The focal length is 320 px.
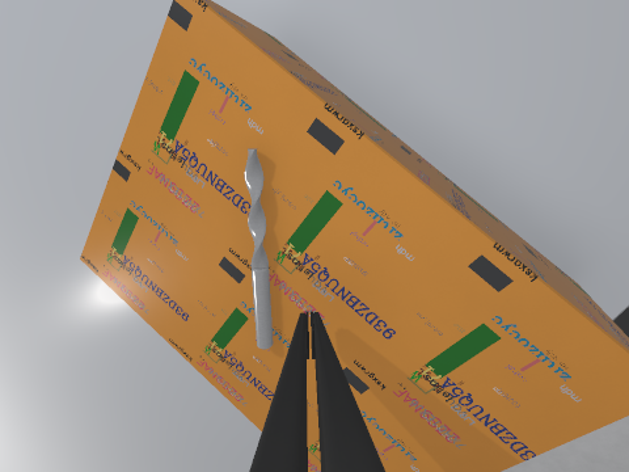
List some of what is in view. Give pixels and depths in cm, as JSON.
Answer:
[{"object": "box", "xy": [350, 255], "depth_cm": 14.7}]

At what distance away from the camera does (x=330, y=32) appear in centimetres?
21.0

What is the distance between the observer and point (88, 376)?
0.435 metres

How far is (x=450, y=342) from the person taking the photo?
14.4 centimetres

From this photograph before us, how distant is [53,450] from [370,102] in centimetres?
74.9

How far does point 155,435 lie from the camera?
0.422 m

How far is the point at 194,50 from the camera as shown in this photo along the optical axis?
14.3cm

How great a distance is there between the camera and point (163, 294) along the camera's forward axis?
196 mm

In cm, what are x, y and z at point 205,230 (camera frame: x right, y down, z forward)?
(-5.9, -0.3, 17.1)

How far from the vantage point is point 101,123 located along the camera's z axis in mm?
295

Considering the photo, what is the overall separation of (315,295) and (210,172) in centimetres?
8.1

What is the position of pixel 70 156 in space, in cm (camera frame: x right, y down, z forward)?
(-25.0, -8.1, 32.1)

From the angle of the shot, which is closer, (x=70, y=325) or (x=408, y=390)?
(x=408, y=390)

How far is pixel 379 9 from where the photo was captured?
0.197m

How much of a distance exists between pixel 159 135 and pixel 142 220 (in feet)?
0.171

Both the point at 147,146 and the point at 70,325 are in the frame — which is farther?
the point at 70,325

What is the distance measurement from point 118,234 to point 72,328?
1.046ft
